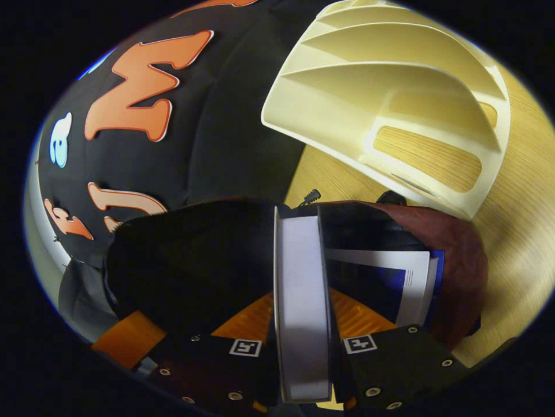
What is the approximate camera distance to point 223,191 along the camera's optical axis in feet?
1.657

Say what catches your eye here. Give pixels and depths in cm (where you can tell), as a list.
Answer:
- wooden table [525, 244]
- book [302, 306]: 10.4 cm
- cream bookshelf [385, 98]: 20.9 cm
- dark red schoolbag [458, 272]

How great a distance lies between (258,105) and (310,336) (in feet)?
1.540

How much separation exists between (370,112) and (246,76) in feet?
0.949

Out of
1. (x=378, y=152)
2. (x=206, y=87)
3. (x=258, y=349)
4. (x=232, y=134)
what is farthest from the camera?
(x=232, y=134)

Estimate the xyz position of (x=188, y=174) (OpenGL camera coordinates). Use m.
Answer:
(-0.232, 0.099, -0.436)

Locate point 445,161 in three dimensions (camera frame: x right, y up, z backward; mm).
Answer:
(175, 59, -130)

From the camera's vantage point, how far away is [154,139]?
0.341 m

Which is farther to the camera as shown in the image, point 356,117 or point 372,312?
point 356,117

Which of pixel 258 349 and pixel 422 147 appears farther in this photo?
pixel 422 147

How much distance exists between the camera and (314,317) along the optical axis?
97 millimetres

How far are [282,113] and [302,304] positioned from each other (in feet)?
0.765

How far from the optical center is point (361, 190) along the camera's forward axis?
0.902 ft

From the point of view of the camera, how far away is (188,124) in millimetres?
352

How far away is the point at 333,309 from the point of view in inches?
3.86

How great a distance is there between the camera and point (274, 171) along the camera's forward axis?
52.2cm

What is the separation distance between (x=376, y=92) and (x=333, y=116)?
0.093 metres

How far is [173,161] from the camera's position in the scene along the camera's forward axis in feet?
1.304
